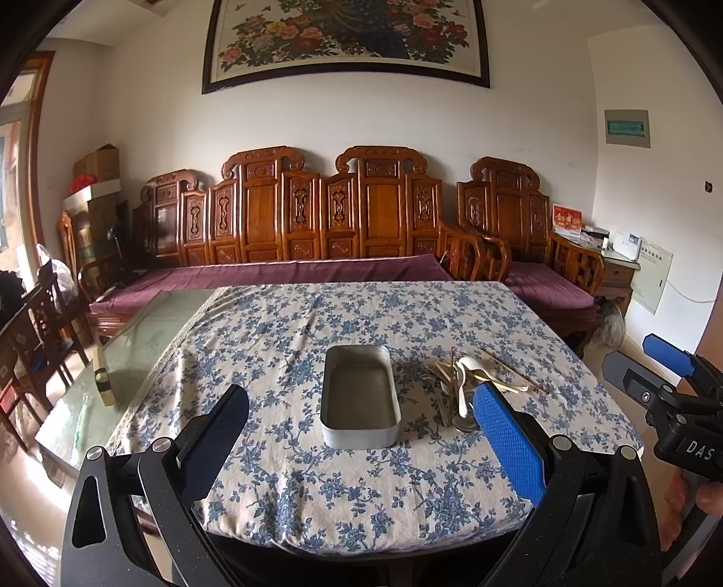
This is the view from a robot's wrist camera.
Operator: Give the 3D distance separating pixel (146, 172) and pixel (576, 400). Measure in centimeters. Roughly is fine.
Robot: Estimated: 247 cm.
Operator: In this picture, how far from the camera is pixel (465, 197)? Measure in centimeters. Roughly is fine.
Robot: I'd estimate 149 cm.
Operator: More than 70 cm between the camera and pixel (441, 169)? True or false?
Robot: True
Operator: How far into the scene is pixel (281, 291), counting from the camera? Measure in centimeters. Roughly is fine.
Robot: About 89 cm.
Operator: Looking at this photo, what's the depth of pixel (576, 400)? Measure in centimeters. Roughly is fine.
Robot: The camera is 44 cm from pixel (576, 400).
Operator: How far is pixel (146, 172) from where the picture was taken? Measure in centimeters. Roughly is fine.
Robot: It's about 135 cm away.
